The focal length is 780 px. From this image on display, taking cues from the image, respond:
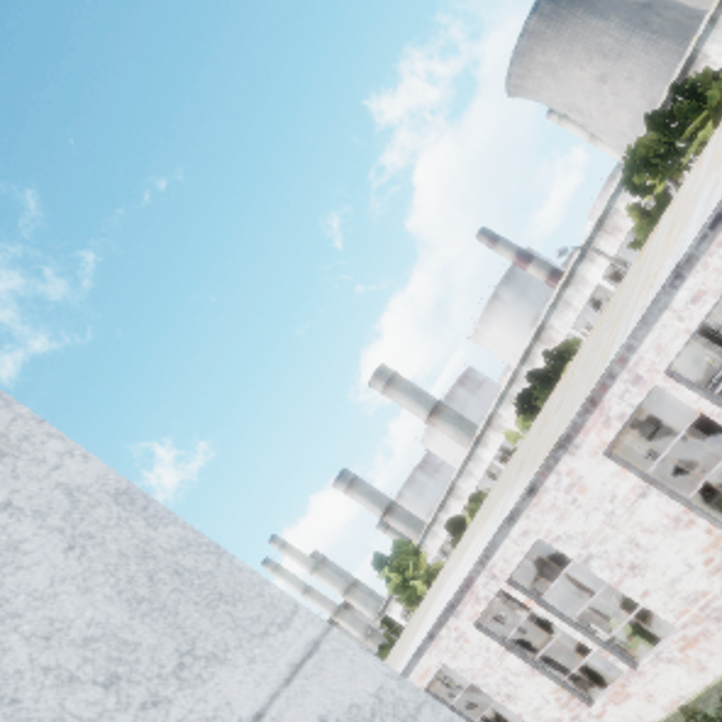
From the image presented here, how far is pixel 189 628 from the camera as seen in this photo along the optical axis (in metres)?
1.59

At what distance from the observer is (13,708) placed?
54.9 inches

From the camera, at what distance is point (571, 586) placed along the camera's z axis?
64.0 feet

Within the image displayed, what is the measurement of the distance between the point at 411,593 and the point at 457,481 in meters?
20.3

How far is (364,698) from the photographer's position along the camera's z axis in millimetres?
1560

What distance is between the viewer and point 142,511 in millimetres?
1765

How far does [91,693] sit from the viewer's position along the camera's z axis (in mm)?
1445

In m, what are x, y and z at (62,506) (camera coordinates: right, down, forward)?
(-0.65, 0.33, 1.73)

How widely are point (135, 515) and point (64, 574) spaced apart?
7.9 inches

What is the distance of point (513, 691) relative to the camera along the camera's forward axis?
17.5m

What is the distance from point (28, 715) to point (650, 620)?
1642 cm

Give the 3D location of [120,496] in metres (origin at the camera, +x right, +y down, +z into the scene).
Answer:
(-0.54, 0.32, 1.78)

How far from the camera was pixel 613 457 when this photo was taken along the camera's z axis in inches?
512

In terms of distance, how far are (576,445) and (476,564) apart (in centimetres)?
424

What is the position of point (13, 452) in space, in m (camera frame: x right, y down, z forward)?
(-0.78, 0.22, 1.80)

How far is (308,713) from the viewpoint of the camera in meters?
1.51

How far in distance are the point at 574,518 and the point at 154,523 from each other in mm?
13260
